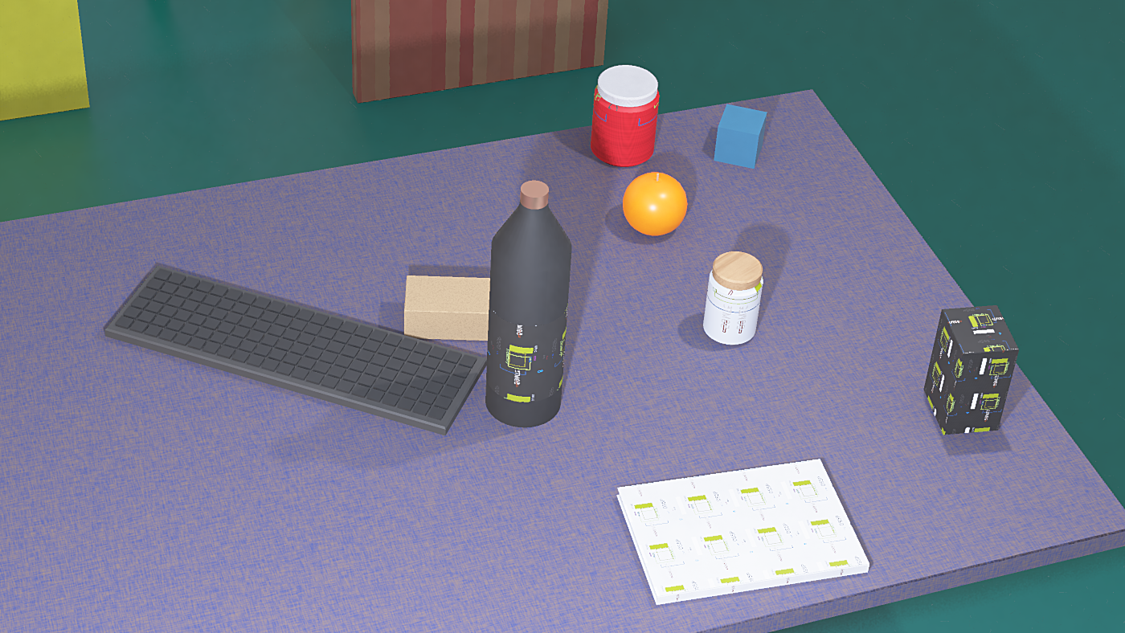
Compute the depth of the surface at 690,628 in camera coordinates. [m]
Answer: 2.18 m
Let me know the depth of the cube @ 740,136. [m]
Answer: 2.77 m
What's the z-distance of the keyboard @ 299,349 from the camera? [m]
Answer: 2.45 m
